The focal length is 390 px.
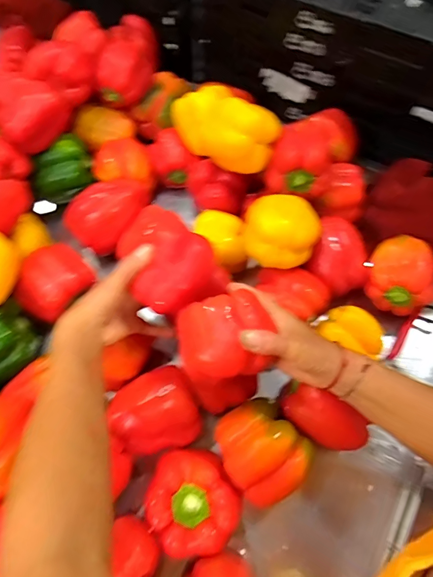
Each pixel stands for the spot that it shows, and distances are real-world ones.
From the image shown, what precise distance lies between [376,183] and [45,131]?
49.2 cm

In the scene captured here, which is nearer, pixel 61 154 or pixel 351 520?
pixel 351 520

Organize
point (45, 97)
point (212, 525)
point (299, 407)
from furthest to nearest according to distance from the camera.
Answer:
point (45, 97) > point (299, 407) > point (212, 525)

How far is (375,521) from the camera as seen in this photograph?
47.2 cm

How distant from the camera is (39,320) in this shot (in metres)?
0.526

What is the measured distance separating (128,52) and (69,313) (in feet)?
1.377

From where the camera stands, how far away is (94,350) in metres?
0.383

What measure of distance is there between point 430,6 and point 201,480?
652 mm

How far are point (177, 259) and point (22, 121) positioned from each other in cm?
31.6

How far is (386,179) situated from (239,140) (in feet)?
0.853

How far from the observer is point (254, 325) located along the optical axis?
0.382 metres

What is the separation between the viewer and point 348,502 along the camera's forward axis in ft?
1.576

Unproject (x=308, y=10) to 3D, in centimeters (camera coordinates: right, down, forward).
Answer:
(11.8, -35.8, 48.1)

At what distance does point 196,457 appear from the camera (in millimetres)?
435

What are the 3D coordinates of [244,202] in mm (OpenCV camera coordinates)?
(39, -124, 554)

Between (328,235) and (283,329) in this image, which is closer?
(283,329)

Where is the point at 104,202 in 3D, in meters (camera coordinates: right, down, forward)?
(-0.155, -0.120, 0.535)

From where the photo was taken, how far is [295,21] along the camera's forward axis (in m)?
0.501

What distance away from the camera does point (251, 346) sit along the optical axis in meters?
0.361

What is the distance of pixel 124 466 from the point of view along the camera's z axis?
1.480 feet

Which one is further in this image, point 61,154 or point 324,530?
point 61,154

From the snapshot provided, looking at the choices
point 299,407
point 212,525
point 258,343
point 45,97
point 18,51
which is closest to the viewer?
point 258,343

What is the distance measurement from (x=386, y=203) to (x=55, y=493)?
0.533m
